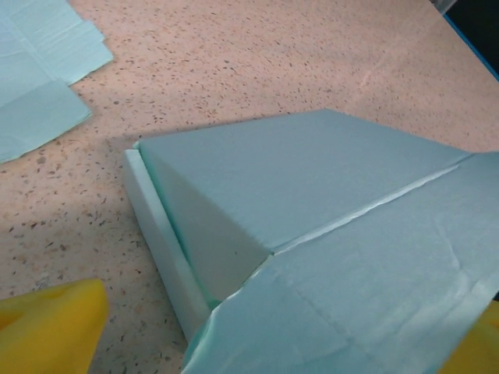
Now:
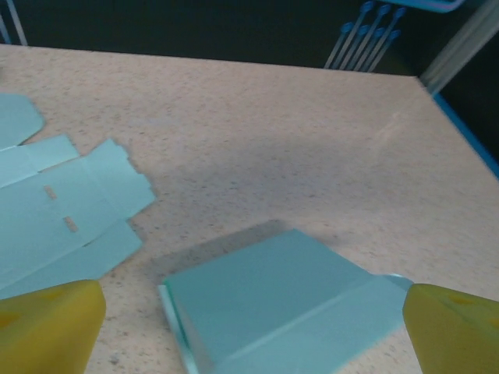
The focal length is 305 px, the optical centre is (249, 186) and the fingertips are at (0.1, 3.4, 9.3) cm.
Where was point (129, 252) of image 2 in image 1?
[70, 126]
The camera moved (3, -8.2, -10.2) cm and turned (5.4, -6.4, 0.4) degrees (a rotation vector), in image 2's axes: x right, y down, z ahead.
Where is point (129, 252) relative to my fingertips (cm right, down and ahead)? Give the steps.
Match in image 1: (70, 126)
Lens distortion: small
Corrected for the turn = (70, 126) rotated by (-5.4, 6.4, -0.4) degrees = (115, 159)
Disparity in y = 159 - 252 = -93 px
Pixels from centre = 159 - 186 = -27 px
Depth = (focal length · move down - pixels from centre · move ahead) / disparity = (305 · (-8.2) - (-27) · (-10.2)) / (-93) = (-2501 - 275.4) / (-93) = -2776.4 / (-93) = 29.9 cm
Right of the camera ≈ -11.9 cm
Down from the camera ≈ 6.6 cm
Offset = (right, down, depth) - fingertips = (-11.9, 6.6, 29.9) - (0.1, 3.4, 9.3) = (-12.0, 3.2, 20.6) cm
Would closing now pinch that exact spot? no
